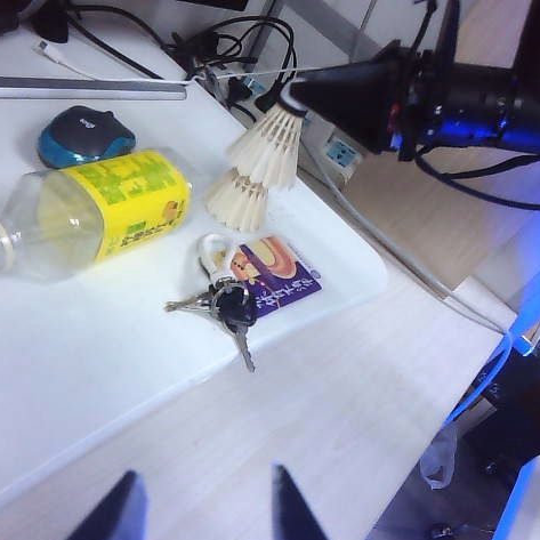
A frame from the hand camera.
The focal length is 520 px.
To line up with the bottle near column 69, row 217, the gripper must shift left.
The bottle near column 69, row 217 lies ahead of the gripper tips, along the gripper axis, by two hundred twenty-one millimetres.
